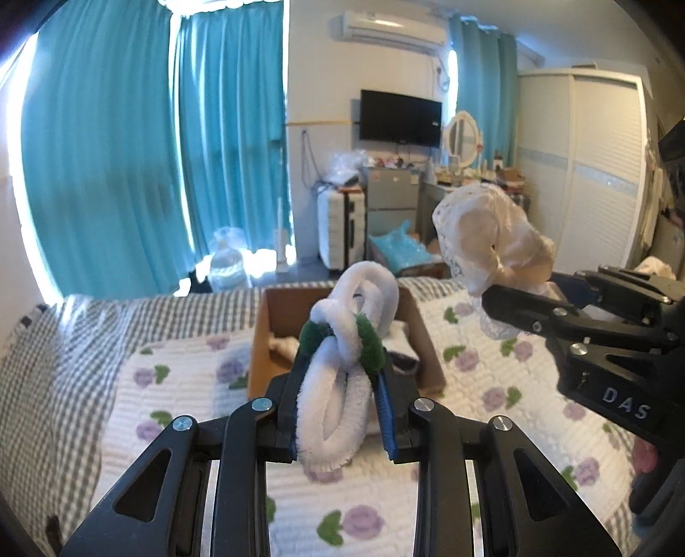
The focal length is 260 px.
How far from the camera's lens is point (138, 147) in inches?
40.23

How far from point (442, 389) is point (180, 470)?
0.846 feet

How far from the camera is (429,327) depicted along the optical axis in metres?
0.45

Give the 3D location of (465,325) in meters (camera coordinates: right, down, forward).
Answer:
(0.226, 0.067, 0.438)

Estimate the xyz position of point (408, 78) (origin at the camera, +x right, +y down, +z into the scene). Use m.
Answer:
(0.532, -1.640, 1.532)

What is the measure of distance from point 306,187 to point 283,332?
1.74 meters

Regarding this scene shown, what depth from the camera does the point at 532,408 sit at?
279 millimetres

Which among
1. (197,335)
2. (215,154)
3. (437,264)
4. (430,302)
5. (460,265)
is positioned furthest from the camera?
(215,154)

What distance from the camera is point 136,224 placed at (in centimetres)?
111.3

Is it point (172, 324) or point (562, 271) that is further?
point (562, 271)

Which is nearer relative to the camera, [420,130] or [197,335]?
[197,335]

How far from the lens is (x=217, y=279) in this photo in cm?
143.4

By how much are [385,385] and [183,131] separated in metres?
2.20

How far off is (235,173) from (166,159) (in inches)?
22.51

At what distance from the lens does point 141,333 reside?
398 mm

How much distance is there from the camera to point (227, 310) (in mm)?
469

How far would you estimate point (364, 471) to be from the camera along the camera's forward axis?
25.0cm

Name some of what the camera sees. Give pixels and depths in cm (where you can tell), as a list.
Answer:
- water jug (227, 262)
- small fridge (392, 199): 170.5 cm
- white suitcase (341, 232): 173.7 cm
- white floral quilt (193, 386): 33.0 cm
- open cardboard box (261, 343)
- grey checked sheet (52, 343)
